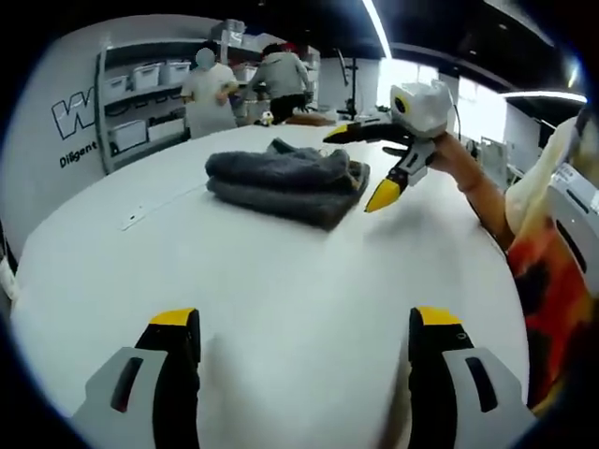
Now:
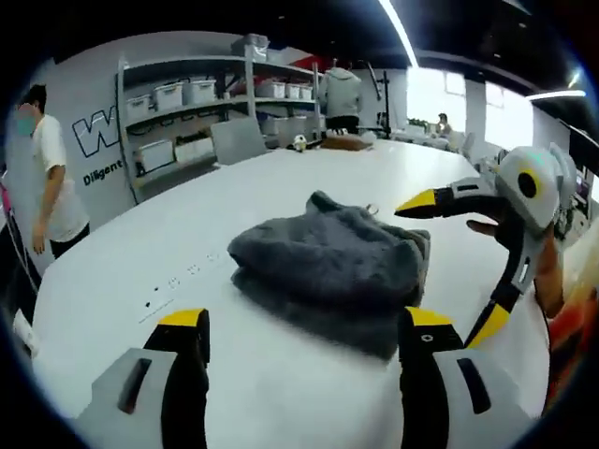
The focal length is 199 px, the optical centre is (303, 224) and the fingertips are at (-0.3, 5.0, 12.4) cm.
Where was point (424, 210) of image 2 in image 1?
[342, 138]
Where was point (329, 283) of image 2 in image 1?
[279, 170]
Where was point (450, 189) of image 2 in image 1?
[360, 122]
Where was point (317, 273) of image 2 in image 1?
[270, 166]
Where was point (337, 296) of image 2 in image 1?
[285, 177]
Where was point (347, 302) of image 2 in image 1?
[295, 185]
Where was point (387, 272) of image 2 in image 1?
[322, 163]
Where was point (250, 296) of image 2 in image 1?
[219, 196]
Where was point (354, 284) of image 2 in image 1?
[298, 168]
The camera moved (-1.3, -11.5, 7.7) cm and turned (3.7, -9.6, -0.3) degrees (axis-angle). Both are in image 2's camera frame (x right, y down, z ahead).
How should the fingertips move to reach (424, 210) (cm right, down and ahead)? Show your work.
In image 1: (342, 138)
Lens distortion: too large to triangulate
Depth by eye ≈ 17.9 cm
Right of the camera ≈ 12.6 cm
Down from the camera ≈ -1.4 cm
From the fingertips = (right, down, depth) − fingertips = (12.6, -1.4, 17.9) − (-0.3, 5.0, 12.4) = (12.9, -6.4, 5.5) cm
Between the fingers? no
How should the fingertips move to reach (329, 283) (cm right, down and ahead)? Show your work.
In image 1: (279, 170)
Lens distortion: small
With the camera's turn undone = (279, 170) rotated by (-3.7, 9.6, 0.3) degrees = (313, 184)
Shift in y = 184 − 283 = -99 px
Pixels from centre = 184 − 224 = -40 px
Depth = (focal length × move down − pixels from centre × move ahead) / shift = (199 × (-11.5) − (-40) × 7.7) / (-99) = (-2288.5 − (-308)) / (-99) = -1980.5 / (-99) = 20.0 cm
Right of the camera ≈ 2.7 cm
Down from the camera ≈ 6.2 cm
From the fingertips = (right, down, depth) − fingertips = (2.7, 6.2, 20.0) − (-0.3, 5.0, 12.4) = (3.0, 1.2, 7.6) cm
Between the fingers? no
